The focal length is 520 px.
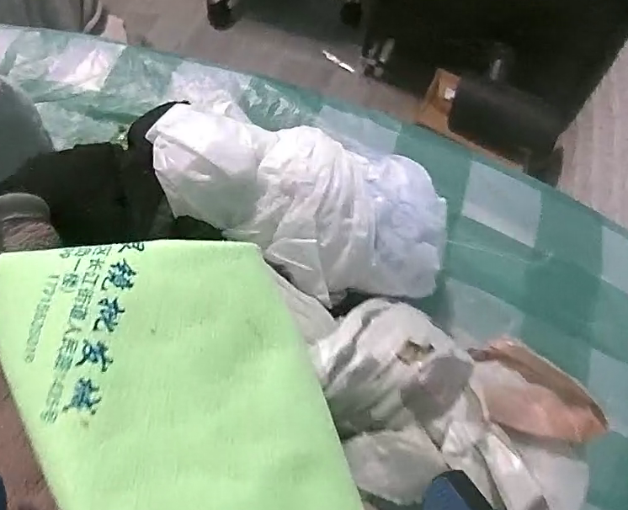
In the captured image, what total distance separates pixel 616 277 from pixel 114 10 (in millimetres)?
1321

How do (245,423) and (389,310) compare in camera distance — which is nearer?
(245,423)

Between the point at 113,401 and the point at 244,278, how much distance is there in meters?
0.044

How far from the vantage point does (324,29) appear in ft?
3.824

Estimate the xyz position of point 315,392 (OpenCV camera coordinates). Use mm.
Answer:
(1, 34, 129)

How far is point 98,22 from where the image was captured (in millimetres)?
1103

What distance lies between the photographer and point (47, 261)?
117 millimetres

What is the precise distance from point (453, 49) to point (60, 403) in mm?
1011

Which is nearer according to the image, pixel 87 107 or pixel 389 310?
pixel 389 310

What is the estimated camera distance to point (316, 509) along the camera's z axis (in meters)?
0.118

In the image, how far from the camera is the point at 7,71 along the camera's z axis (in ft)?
0.723

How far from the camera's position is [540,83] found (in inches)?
35.65

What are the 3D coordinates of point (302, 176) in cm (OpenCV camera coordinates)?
(-0.3, -2.2, 14.3)

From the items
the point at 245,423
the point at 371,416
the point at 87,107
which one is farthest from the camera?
the point at 87,107

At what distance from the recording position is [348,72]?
1.110 meters

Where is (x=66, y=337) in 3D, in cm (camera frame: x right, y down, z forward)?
(-5.7, 1.8, 11.0)

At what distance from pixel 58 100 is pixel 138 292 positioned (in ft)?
0.481

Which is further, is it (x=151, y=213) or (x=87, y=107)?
(x=87, y=107)

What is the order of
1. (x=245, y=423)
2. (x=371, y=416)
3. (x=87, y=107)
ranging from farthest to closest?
(x=87, y=107) > (x=371, y=416) > (x=245, y=423)

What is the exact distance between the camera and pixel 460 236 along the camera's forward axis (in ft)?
0.650

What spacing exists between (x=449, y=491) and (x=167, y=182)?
108 mm

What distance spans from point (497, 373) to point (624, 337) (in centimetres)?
8.6

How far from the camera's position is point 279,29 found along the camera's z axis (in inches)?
45.51
